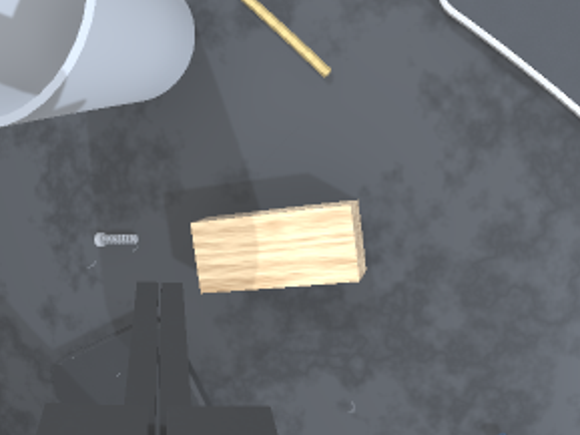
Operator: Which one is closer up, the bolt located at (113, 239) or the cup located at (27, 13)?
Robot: the cup
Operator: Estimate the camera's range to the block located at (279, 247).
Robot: 24 centimetres
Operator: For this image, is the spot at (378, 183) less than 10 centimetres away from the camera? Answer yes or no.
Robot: no
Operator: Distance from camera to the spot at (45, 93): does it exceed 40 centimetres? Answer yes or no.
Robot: no
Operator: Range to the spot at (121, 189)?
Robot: 28 centimetres
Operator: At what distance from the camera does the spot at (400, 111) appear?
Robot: 25 centimetres
